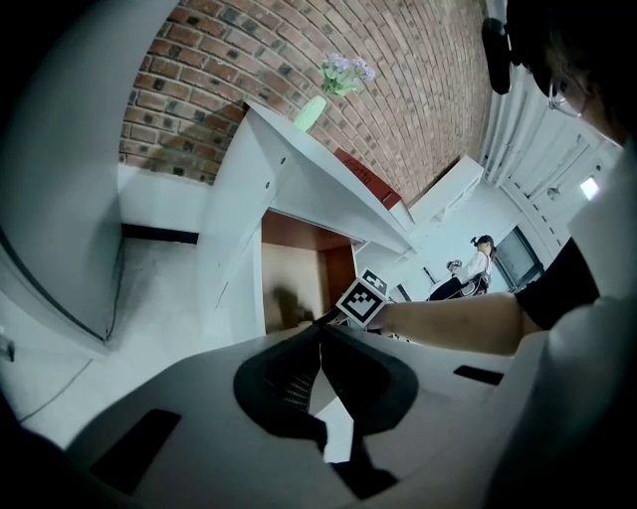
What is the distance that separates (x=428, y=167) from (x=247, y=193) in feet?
5.767

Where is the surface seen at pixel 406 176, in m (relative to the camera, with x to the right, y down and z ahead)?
(0.820, -0.712, 1.204)

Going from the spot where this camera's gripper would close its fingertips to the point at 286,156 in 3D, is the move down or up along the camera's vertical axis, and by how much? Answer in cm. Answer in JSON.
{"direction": "up", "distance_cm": 15.6}

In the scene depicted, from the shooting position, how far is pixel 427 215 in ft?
4.808

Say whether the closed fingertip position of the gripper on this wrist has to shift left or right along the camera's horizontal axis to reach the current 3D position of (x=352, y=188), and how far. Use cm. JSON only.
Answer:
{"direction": "right", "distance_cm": 2.3}

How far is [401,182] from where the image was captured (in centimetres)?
124.4

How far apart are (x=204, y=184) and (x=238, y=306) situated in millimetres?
673

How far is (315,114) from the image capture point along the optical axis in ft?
1.223

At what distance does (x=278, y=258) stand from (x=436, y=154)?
173.6 centimetres

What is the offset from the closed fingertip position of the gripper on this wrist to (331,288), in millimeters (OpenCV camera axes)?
(32, 63, 355)

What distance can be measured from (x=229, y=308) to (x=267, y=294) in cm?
8.1

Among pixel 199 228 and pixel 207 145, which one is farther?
pixel 199 228

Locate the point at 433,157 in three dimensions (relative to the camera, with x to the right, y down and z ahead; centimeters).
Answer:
(111.2, -92.3, 110.4)

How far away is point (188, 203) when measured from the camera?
0.572 meters

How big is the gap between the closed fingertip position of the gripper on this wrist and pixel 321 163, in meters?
0.117

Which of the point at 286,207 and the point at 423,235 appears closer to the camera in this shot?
the point at 286,207

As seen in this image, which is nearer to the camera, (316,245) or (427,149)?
(316,245)

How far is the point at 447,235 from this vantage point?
7.166 feet

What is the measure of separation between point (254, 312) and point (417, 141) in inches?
56.84

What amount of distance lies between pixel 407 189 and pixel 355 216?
5.024ft

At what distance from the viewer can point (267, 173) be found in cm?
17.2

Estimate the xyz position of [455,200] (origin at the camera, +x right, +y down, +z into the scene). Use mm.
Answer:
(1580, -602, 1333)

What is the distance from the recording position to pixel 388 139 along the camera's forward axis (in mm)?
794

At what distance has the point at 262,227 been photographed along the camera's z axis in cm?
25.0

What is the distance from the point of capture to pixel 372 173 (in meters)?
0.307

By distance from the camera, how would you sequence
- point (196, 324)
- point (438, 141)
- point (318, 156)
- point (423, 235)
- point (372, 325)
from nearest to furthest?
point (318, 156), point (372, 325), point (196, 324), point (438, 141), point (423, 235)

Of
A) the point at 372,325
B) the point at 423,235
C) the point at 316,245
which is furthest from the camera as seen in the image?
the point at 423,235
